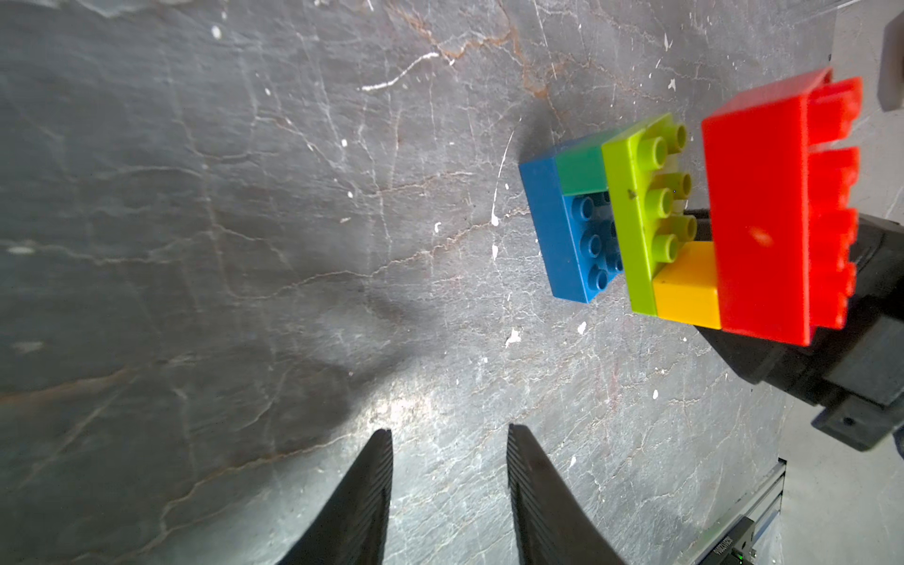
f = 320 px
To line the gripper up with the lime green studded brick near <654, 230>, it should move 0.072 m right and 0.050 m up.
The in-plane displacement between the gripper axis and the blue studded plastic brick near <572, 220> amounts to 0.051 m right and 0.046 m up.
The gripper's remaining advance to be level with the blue studded plastic brick near <572, 220> is 0.064 m.
The approach depth from the fingertips to the lime green studded brick near <654, 230> is about 0.043 m.
